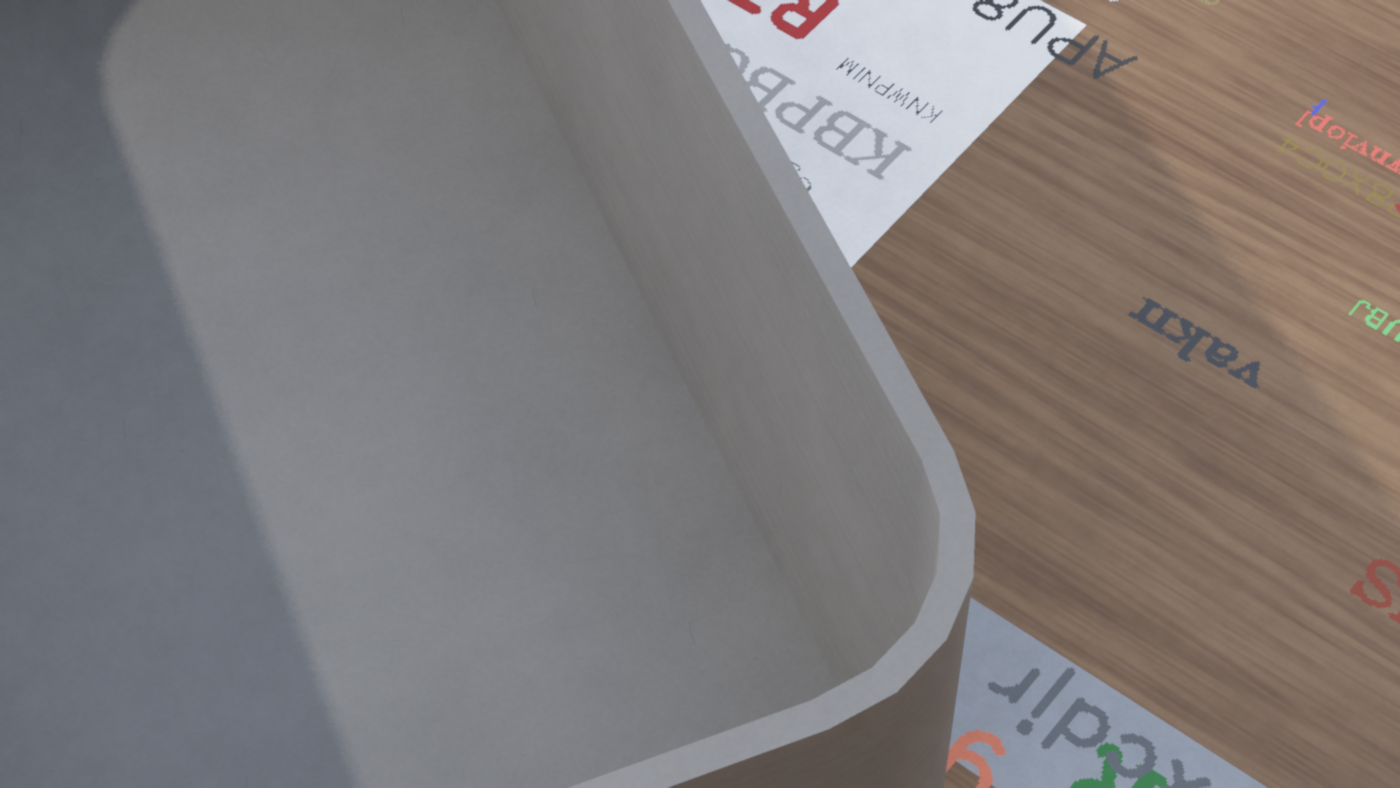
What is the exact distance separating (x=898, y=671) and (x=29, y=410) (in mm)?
190

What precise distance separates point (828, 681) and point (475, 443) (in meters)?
0.073

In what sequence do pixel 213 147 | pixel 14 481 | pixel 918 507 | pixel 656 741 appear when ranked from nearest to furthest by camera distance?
pixel 918 507 < pixel 656 741 < pixel 14 481 < pixel 213 147

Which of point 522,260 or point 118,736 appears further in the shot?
point 522,260

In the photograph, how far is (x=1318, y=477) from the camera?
44.3 cm

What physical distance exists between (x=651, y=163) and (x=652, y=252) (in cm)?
2.3

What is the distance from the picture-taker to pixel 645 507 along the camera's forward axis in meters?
0.437

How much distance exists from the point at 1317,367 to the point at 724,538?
0.351ft

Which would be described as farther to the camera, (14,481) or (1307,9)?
(1307,9)

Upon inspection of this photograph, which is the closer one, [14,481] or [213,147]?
[14,481]

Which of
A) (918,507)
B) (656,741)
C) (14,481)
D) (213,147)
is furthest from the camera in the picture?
(213,147)

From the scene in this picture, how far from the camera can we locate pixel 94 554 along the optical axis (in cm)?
43.2

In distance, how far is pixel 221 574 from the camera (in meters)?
0.430

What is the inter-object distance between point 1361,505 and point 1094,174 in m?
0.081

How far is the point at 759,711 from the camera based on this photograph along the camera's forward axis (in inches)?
16.31

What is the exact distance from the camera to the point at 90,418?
0.448 metres

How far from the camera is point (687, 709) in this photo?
1.360ft

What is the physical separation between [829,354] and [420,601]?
3.83 inches

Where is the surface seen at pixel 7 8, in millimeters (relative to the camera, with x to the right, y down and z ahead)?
(-130, -72, 504)

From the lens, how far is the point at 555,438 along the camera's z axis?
17.51 inches

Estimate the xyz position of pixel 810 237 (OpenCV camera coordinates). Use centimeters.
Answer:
(1.5, -2.1, 35.7)

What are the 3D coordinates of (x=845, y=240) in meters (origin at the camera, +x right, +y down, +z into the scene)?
(0.026, -0.027, 0.473)

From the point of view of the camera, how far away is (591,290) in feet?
1.520
